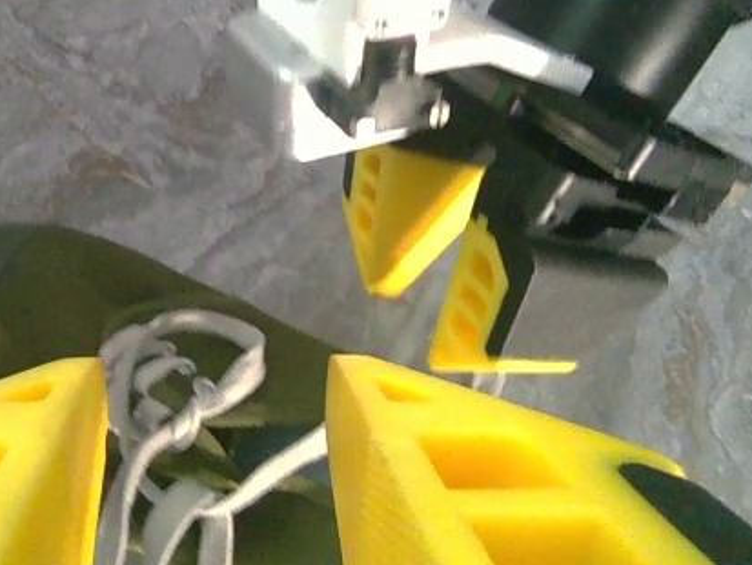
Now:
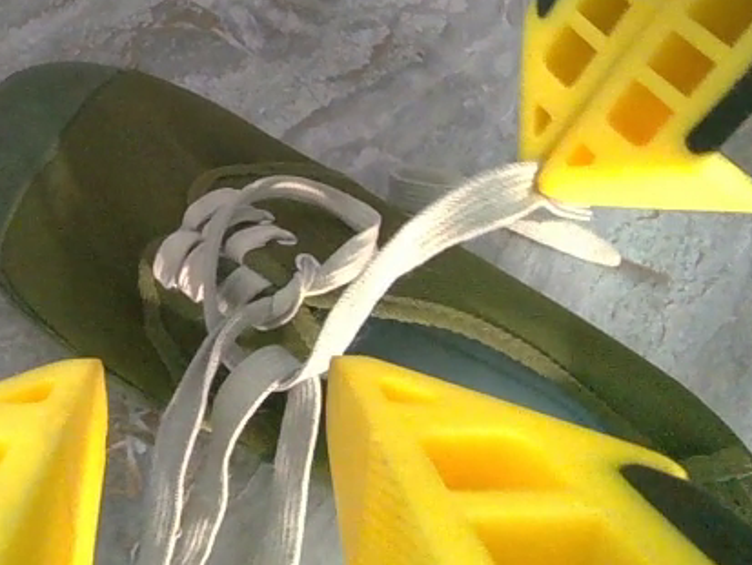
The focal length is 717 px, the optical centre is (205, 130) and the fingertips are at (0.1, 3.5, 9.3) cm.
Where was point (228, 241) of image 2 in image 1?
[136, 375]
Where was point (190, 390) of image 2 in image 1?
[111, 516]
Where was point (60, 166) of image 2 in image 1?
out of view
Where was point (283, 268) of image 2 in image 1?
[181, 396]
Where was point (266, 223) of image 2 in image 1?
[169, 354]
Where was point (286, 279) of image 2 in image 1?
[183, 403]
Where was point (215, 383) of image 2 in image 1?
[138, 513]
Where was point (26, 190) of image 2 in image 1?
out of view
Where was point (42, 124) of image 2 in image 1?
out of view
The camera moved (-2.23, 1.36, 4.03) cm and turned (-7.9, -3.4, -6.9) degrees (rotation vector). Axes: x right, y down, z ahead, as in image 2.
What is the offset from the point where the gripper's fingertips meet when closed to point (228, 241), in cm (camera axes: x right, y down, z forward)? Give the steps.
Match in image 1: (136, 375)
Lens distortion: small
With the camera's turn undone = (136, 375) rotated by (7.9, 3.4, 6.9) degrees = (158, 261)
Parallax in x = 158 - 228 = -70 px
Pixels from centre = 158 - 205 = -47 px
Depth = (focal length * move right - pixels from centre * move ahead) / parallax = (717 * (-2.23) - (-47) * 4.03) / (-70) = (-1598.91 - (-189.41)) / (-70) = -1409.5 / (-70) = 20.1 cm
Right of the camera = (x - centre x) * depth / focal length = (228 - 205) * 20.1 / 717 = 0.6 cm
Down from the camera = (y - centre y) * depth / focal length = (241 - 130) * 20.1 / 717 = 3.1 cm
Offset = (right, down, depth) - fingertips = (0.6, 3.1, 20.1) - (0.1, 3.5, 9.3) = (0.5, -0.4, 10.8) cm
Between the fingers? no
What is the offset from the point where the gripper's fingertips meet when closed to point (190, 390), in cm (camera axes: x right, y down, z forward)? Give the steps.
Match in image 1: (111, 516)
Lens distortion: small
With the camera's turn undone = (111, 516) rotated by (7.9, 3.4, 6.9) degrees = (121, 384)
Parallax in x = 121 - 190 = -69 px
Pixels from centre = 121 - 205 = -84 px
Depth = (focal length * move right - pixels from centre * move ahead) / parallax = (717 * (-2.23) - (-84) * 4.03) / (-69) = (-1598.91 - (-338.52)) / (-69) = -1260.39 / (-69) = 18.3 cm
Right of the camera = (x - centre x) * depth / focal length = (190 - 205) * 18.3 / 717 = -0.4 cm
Down from the camera = (y - centre y) * depth / focal length = (390 - 130) * 18.3 / 717 = 6.6 cm
Offset = (right, down, depth) - fingertips = (-0.4, 6.6, 18.3) - (0.1, 3.5, 9.3) = (-0.5, 3.1, 9.0) cm
Between the fingers? no
